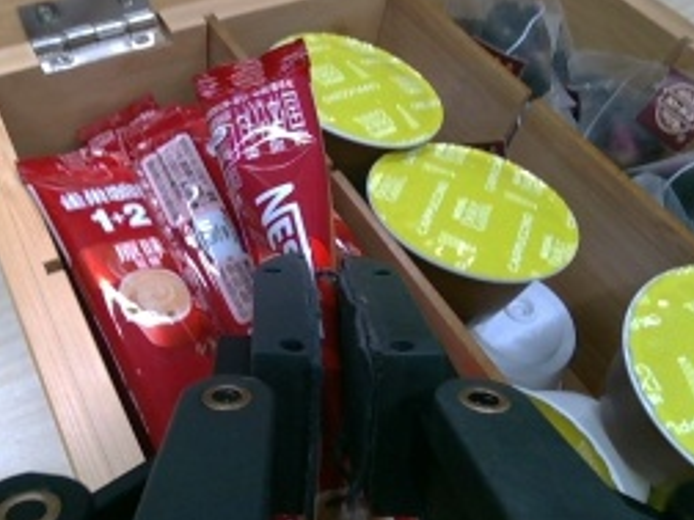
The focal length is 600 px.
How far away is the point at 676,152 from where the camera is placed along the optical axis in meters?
0.207

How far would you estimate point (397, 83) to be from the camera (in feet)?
0.591

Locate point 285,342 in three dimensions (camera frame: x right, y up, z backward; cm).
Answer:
(-0.8, -1.1, -7.8)

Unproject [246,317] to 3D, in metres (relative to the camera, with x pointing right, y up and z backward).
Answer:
(-0.022, -0.013, -0.129)

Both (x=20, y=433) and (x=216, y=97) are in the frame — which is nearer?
(x=216, y=97)

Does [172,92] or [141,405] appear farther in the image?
[172,92]

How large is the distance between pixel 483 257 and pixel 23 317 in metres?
0.100

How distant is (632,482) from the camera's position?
0.127 meters

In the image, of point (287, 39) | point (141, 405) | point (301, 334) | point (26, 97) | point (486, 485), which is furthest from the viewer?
point (287, 39)

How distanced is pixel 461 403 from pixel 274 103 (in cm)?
6.6

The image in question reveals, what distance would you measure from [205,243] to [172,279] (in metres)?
0.015

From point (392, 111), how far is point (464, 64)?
0.141 feet

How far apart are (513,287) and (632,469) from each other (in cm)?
4.4

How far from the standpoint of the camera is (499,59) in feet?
0.673

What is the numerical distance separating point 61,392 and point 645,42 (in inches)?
8.48

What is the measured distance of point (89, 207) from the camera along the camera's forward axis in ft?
0.425

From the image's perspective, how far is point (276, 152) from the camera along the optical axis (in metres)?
0.108

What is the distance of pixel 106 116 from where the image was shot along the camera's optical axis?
18.0 cm

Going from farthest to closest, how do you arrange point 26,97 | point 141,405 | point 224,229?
1. point 26,97
2. point 224,229
3. point 141,405

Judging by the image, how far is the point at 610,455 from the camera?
132 millimetres

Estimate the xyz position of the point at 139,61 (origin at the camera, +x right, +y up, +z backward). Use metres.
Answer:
(-0.063, 0.060, -0.175)

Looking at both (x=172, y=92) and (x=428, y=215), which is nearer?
(x=428, y=215)

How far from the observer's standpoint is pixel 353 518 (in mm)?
86
